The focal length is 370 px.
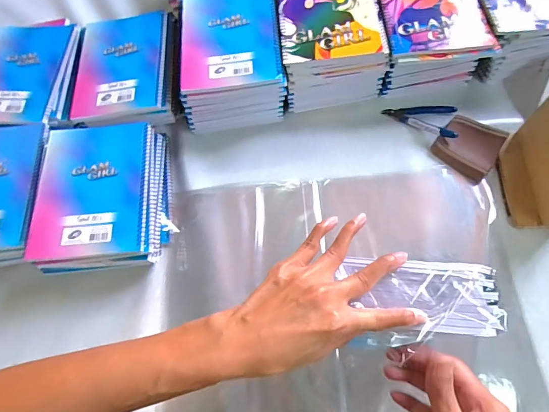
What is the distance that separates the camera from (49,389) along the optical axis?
264mm

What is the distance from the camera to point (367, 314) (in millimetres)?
298

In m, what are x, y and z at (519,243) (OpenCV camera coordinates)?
(0.354, 0.054, 0.516)

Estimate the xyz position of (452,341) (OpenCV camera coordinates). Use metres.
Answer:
(0.234, 0.177, 0.474)

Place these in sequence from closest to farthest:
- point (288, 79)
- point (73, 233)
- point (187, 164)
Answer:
point (73, 233), point (288, 79), point (187, 164)

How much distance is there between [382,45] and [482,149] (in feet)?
0.74

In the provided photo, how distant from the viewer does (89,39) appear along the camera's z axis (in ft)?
2.19

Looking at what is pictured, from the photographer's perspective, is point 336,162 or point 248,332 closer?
point 248,332

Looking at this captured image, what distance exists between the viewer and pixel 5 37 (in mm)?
687

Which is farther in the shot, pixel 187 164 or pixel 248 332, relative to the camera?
pixel 187 164

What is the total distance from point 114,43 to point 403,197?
1.854ft

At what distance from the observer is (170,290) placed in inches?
21.24

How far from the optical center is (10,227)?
53.8 cm

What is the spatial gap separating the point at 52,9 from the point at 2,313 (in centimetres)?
62.5

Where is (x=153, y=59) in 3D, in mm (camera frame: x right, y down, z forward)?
(-195, -239, 609)

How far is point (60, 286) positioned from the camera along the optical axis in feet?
1.84

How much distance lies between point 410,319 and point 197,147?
17.84 inches

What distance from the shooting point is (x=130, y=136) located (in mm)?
557

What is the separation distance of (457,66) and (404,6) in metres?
0.14

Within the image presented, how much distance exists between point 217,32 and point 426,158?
1.271ft

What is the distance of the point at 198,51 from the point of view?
562 millimetres

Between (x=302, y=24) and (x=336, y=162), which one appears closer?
(x=302, y=24)

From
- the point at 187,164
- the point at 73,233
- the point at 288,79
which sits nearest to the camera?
the point at 73,233
